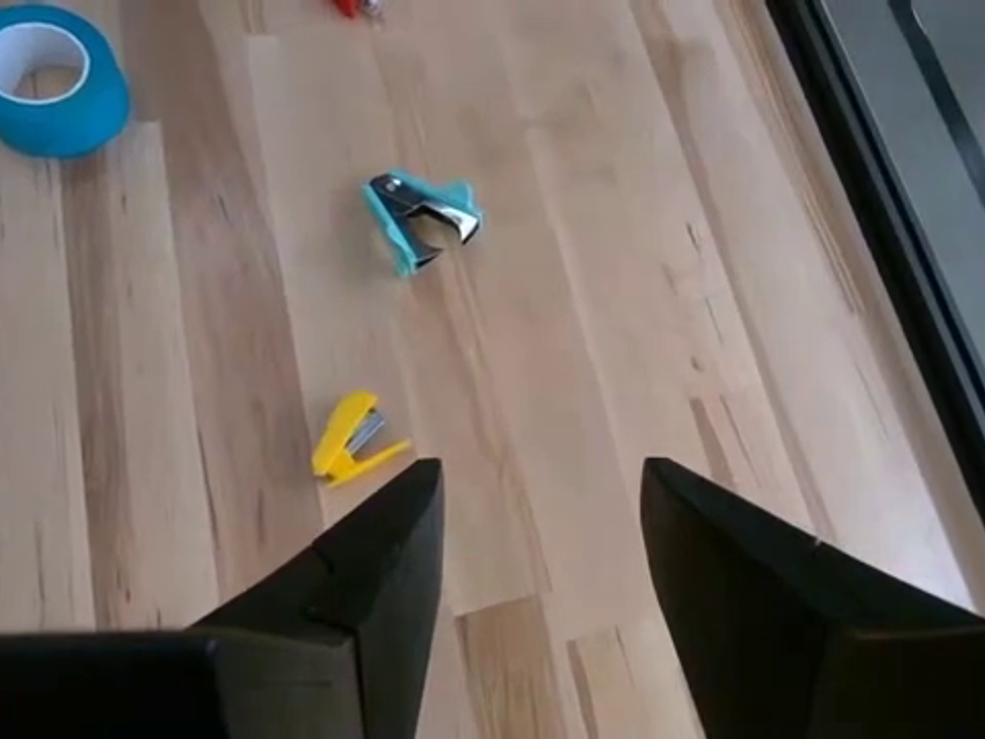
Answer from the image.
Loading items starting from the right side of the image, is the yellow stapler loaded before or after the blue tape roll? before
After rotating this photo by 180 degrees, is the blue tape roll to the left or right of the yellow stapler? right
